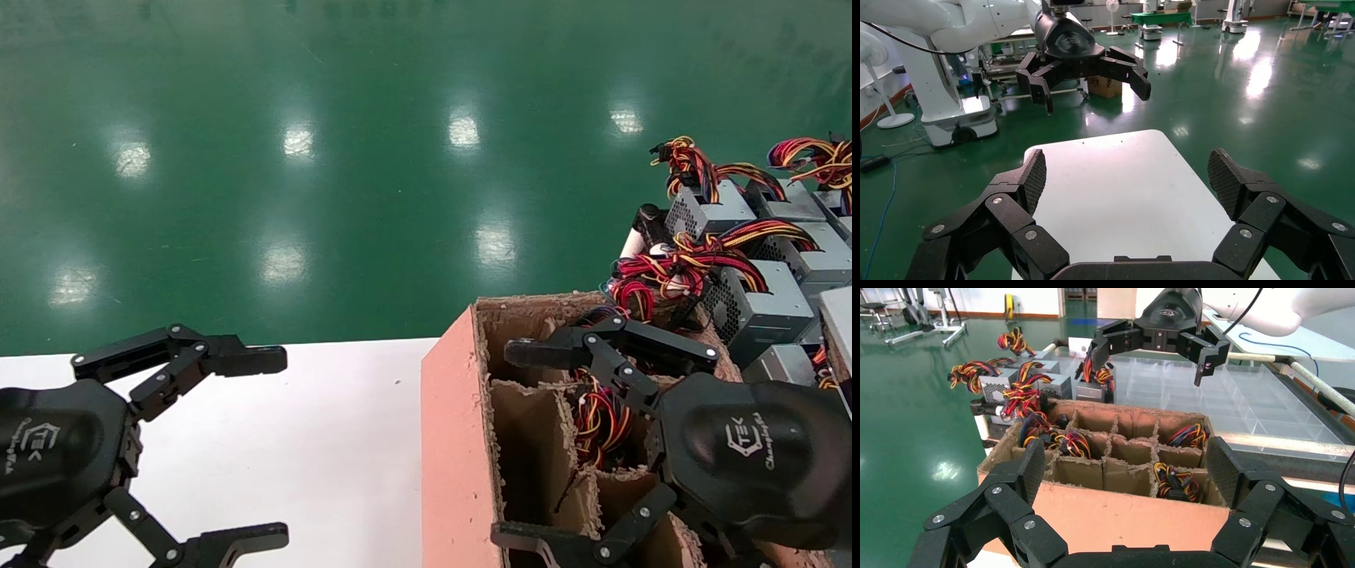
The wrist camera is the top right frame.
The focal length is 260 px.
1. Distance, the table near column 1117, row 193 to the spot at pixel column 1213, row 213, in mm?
~253 mm
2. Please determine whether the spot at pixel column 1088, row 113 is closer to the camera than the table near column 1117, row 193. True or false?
false
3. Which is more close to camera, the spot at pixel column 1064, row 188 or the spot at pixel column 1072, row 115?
the spot at pixel column 1064, row 188
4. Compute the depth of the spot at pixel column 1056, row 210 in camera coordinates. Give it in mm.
~661 mm
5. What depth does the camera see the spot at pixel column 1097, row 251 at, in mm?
~556 mm
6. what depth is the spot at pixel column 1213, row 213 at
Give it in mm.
~631 mm
